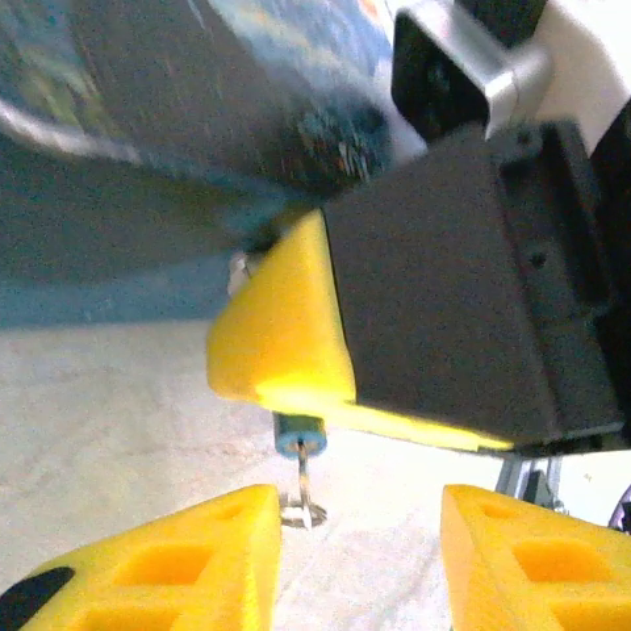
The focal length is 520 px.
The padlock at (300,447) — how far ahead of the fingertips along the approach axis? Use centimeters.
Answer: 2.2cm
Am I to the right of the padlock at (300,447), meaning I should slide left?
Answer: Yep
